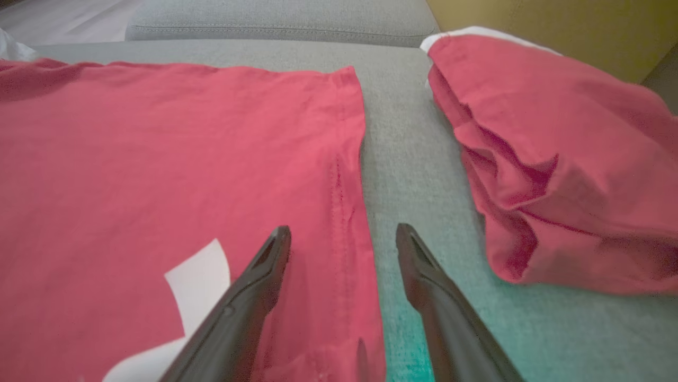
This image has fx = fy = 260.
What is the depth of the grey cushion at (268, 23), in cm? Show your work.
Real size ≈ 50.5 cm
Endpoints: (128, 23), (436, 23)
Apparent size = 436 - 128 = 308 px
Distance from the camera = focal length × real size / apparent size = 260 × 50.5 / 308 = 42.6 cm
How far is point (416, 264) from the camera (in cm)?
8.4
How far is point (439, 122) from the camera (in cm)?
17.2
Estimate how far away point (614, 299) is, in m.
0.11
